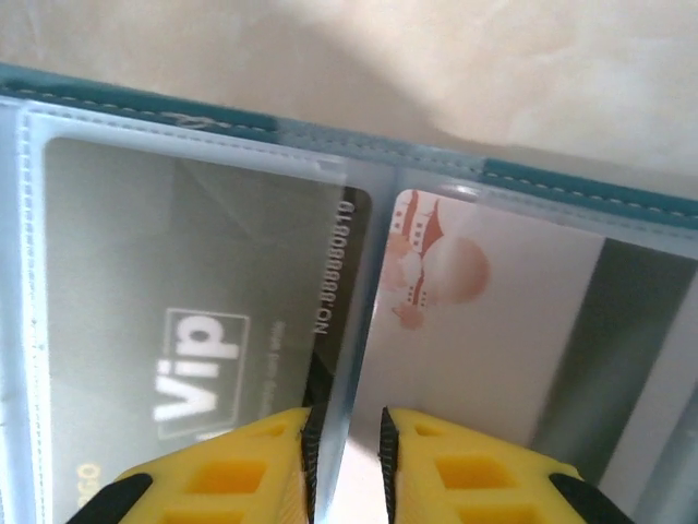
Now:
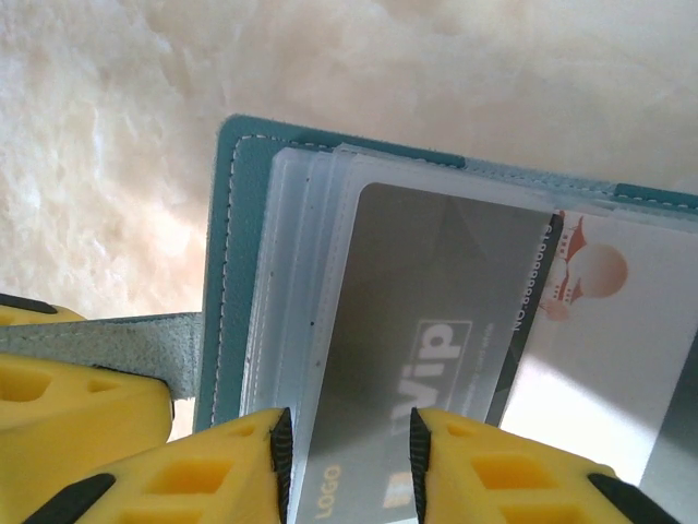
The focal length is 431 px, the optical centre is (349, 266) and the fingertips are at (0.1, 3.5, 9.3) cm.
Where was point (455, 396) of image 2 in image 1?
[243, 404]
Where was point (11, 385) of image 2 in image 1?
out of view
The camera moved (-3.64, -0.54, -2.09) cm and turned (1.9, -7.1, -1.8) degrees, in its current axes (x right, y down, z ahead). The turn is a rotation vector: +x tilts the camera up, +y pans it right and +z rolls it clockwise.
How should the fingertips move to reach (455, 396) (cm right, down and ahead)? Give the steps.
Match in image 1: (243, 404)
Lens distortion: small
Without the rotation = (243, 404) rotated by (-1.9, 7.1, 1.8) degrees = (293, 414)
Parallax in x = 293 − 455 = -162 px
Pixels from centre = 293 − 349 = -56 px
Depth = (focal length × move right − pixels from centre × move ahead) / parallax = (431 × (-3.64) − (-56) × (-2.09)) / (-162) = (-1568.84 − 117.04) / (-162) = -1685.88 / (-162) = 10.4 cm
Right of the camera = (x − centre x) × depth / focal length = (455 − 349) × 10.4 / 431 = 2.6 cm
Down from the camera = (y − centre y) × depth / focal length = (396 − 266) × 10.4 / 431 = 3.1 cm
Offset = (right, down, depth) − fingertips = (2.6, 3.1, 10.4) − (0.1, 3.5, 9.3) = (2.5, -0.4, 1.1) cm
Is that point where the fingertips would close? maybe
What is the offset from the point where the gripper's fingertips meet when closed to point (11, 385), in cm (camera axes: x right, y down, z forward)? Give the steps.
Match in image 1: out of view, so can't triangulate
Depth by eye ≈ 8.3 cm
Right of the camera = (x − centre x) × depth / focal length = (11 − 349) × 8.3 / 431 = -6.5 cm
Down from the camera = (y − centre y) × depth / focal length = (385 − 266) × 8.3 / 431 = 2.3 cm
Offset = (right, down, depth) − fingertips = (-6.5, 2.3, 8.3) − (0.1, 3.5, 9.3) = (-6.6, -1.2, -1.0) cm
Is that point where the fingertips would close? no
